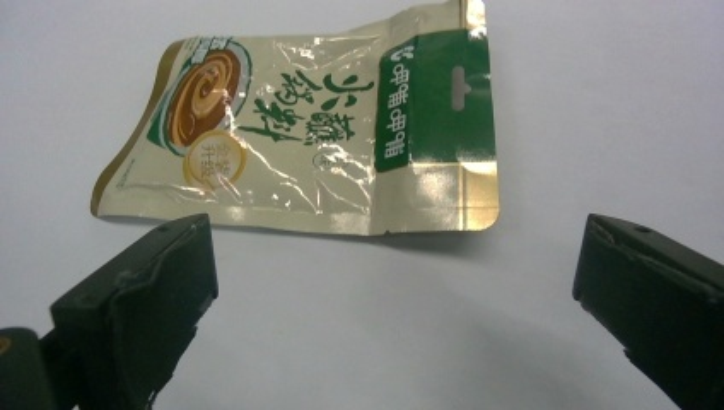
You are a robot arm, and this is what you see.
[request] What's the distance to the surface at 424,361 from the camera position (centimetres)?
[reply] 13.1 cm
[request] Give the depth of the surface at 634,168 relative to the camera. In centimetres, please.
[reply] 15.9 cm
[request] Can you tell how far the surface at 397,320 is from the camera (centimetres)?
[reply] 13.9 cm
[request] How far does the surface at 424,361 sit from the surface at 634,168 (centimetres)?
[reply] 12.2 cm
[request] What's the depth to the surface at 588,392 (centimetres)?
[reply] 12.1 cm
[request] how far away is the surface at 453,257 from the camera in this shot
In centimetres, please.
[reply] 14.9 cm
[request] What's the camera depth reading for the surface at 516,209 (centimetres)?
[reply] 15.6 cm
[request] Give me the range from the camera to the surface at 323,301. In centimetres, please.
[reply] 14.5 cm
